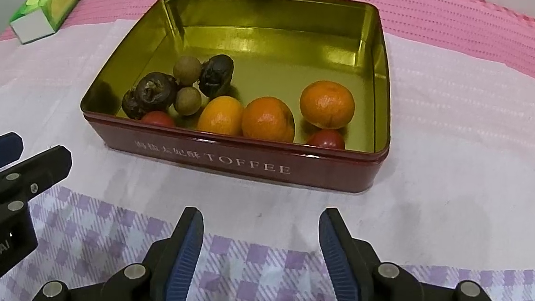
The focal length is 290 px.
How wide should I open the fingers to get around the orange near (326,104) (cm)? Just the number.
4.1

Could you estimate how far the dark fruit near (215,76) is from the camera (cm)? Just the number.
23.0

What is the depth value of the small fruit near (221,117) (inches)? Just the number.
8.2

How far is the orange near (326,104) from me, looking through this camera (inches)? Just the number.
8.1

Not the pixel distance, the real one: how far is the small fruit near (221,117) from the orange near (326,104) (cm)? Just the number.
7.6

